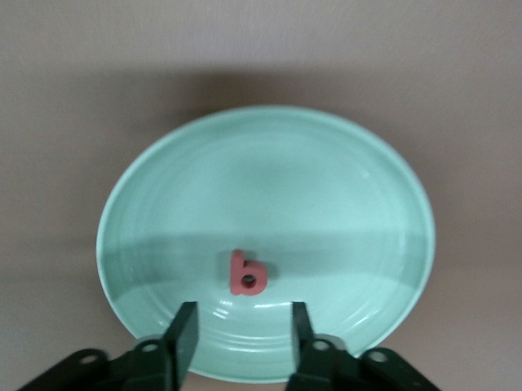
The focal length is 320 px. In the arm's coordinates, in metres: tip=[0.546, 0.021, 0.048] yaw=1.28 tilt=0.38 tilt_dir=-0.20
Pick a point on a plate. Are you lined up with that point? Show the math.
Plate: pixel (294, 186)
Going straight down, the gripper lands at: (244, 262)
Gap right in the image ≈ 0.032 m
Gap up in the image ≈ 0.050 m
Image right, in the arm's axes = (cos(yaw), sin(yaw)) = (cos(1.28), sin(1.28)) = (0.287, 0.958)
Image up, in the arm's axes = (-sin(yaw), cos(yaw)) = (-0.958, 0.287)
Move = gap right * image right + gap up * image up = 0.032 * (0.287, 0.958) + 0.050 * (-0.958, 0.287) = (-0.039, 0.045) m
Goal = tip + move = (0.546, 0.021) + (-0.039, 0.045) = (0.507, 0.066) m
Length of the move = sqrt((-0.039)^2 + 0.045^2) = 0.060 m
Lined up (within 0.02 m)? 0.060 >= 0.02, so no
